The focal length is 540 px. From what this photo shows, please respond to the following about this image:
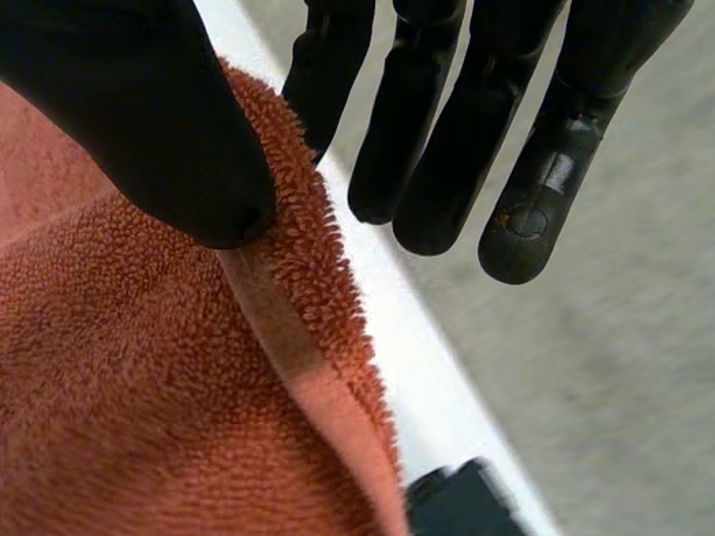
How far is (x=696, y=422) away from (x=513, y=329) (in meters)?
0.221

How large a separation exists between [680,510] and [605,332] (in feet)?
0.712

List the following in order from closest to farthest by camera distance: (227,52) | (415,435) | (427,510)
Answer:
(427,510)
(415,435)
(227,52)

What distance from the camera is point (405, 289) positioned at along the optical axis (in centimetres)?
73.6

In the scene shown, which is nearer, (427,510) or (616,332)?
(427,510)

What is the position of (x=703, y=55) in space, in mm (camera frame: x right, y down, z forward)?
(360, -222, 560)

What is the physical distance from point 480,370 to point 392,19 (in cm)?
49.1

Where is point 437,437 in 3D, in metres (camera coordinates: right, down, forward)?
(0.087, 0.186, 0.593)

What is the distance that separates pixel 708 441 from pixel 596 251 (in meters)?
0.239

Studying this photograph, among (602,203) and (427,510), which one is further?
(602,203)

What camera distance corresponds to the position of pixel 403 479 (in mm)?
510

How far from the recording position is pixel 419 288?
2.475 feet

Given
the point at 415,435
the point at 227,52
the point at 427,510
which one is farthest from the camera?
the point at 227,52

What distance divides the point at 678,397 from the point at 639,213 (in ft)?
0.693

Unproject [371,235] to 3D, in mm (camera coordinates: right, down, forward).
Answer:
(20, -45, 749)

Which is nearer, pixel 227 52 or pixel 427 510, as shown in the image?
pixel 427 510

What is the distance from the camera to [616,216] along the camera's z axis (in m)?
0.619

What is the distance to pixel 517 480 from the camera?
2.226 ft

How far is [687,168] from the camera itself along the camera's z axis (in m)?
0.578

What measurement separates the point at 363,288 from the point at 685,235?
36.1cm

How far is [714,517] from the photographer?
598 mm

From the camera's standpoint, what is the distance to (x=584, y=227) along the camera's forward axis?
0.637m

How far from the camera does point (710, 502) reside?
599 mm
